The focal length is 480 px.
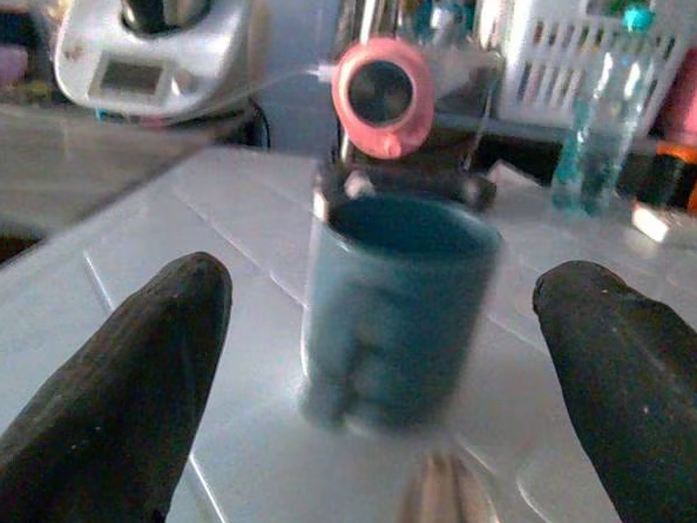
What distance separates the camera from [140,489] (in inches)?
2.60

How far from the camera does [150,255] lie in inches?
12.66

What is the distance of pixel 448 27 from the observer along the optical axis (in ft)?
2.056

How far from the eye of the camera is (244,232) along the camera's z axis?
1.215ft

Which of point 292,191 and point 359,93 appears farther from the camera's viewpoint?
point 359,93

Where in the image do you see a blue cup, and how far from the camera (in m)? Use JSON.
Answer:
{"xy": [396, 312], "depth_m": 0.156}

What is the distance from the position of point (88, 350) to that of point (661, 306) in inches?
3.35

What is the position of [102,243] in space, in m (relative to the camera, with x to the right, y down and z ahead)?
(-0.172, -0.013, 0.332)

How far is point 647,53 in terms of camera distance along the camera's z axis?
45.0 cm

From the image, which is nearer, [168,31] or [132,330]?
[132,330]

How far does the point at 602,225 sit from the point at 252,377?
40.1cm

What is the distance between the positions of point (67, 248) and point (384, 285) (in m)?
0.264

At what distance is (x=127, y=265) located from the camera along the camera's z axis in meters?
0.304

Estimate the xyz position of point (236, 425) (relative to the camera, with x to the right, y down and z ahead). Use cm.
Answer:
(-4.5, 6.5, 19.0)

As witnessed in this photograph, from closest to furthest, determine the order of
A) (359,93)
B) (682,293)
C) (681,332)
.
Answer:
(681,332)
(682,293)
(359,93)

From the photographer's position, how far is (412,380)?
0.552 ft

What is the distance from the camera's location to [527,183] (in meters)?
0.574

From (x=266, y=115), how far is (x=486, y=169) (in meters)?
0.430
